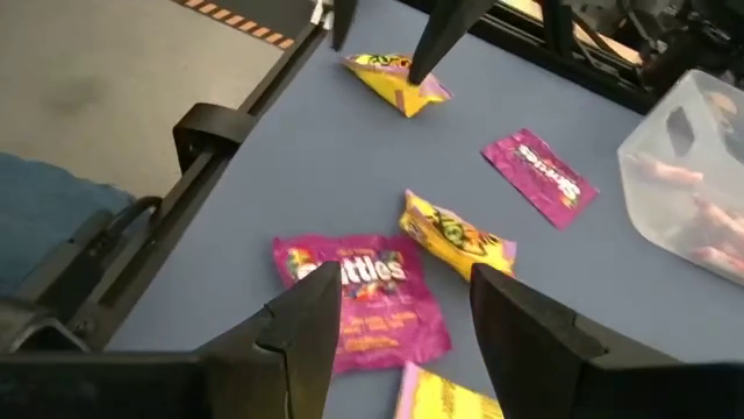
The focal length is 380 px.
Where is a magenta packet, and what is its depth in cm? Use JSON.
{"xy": [393, 333], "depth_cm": 18.0}
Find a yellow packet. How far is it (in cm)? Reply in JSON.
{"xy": [433, 399], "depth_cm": 16.7}
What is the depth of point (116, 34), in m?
1.370
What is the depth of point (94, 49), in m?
1.295
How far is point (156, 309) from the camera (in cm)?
16.0
